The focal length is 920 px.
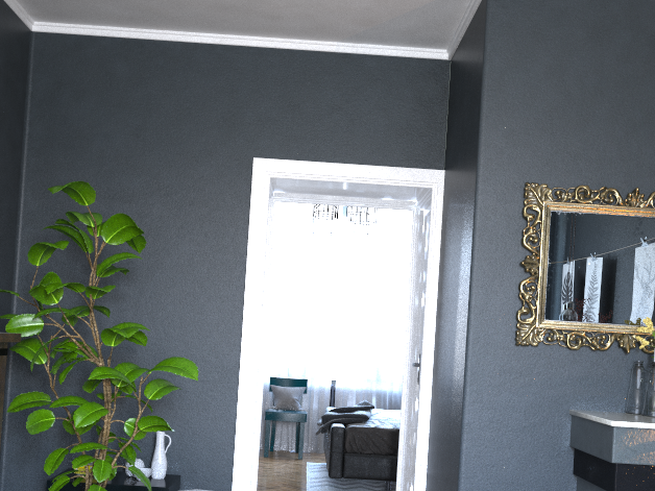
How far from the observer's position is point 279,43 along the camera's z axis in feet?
18.5

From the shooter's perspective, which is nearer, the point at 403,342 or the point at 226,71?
the point at 226,71

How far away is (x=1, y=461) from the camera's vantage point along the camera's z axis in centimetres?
534

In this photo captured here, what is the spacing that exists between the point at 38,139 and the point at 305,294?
4.85 metres

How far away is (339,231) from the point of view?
10.1 m

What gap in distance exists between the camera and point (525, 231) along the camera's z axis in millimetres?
4363

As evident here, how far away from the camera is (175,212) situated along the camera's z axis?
5.52 m

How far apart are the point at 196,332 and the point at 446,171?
1.75 m

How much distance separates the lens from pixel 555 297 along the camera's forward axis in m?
4.35

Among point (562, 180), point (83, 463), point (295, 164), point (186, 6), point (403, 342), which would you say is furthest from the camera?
point (403, 342)

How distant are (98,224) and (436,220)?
2.01m

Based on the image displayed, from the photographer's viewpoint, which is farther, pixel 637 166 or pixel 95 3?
pixel 95 3

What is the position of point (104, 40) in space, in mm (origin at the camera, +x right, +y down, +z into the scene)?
(-1324, -1216, 5614)

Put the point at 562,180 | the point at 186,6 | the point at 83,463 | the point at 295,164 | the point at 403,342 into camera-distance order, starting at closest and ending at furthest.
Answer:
the point at 83,463 < the point at 562,180 < the point at 186,6 < the point at 295,164 < the point at 403,342

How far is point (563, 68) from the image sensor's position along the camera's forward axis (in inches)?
177

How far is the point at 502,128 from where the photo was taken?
4.45 meters

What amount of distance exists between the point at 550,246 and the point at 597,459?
1.02m

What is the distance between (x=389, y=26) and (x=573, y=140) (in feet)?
4.52

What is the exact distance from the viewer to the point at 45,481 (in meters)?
5.34

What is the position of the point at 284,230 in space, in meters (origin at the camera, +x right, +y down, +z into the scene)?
(-0.47, -0.15, 10.11)

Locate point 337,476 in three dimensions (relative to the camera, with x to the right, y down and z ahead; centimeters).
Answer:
(8, 180, 708)

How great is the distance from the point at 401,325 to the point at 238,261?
4721 millimetres

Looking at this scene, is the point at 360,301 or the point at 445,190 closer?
the point at 445,190
